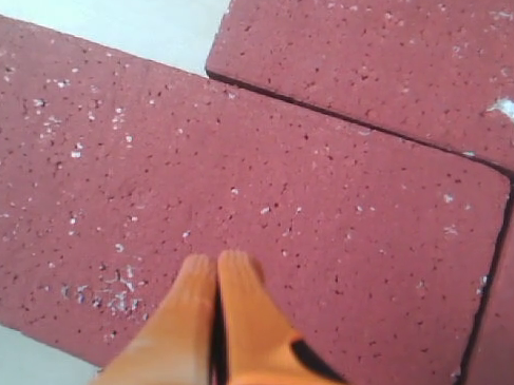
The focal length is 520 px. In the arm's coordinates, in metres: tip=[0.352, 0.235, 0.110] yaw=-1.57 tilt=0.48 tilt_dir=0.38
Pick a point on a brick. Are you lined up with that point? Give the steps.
Brick: at (68, 165)
Spot straight below the gripper: (255, 258)
Error right in the picture ~ -0.077 m
Error up in the picture ~ 0.034 m
Picture right, in the arm's axes = (cos(yaw), sin(yaw)) = (cos(-1.57), sin(-1.57)) = (0.001, -1.000)
Picture up, in the arm's axes = (-sin(yaw), cos(yaw)) = (1.000, 0.001)
Move = error right * picture right + error up * picture up = -0.077 * (0.001, -1.000) + 0.034 * (1.000, 0.001) = (0.034, 0.077) m
New position = tip + move = (0.352, 0.235) + (0.034, 0.077) = (0.386, 0.312) m
Distance to move = sqrt(0.034**2 + 0.077**2) = 0.084 m
Lined up (within 0.02 m)? 0.084 >= 0.02, so no
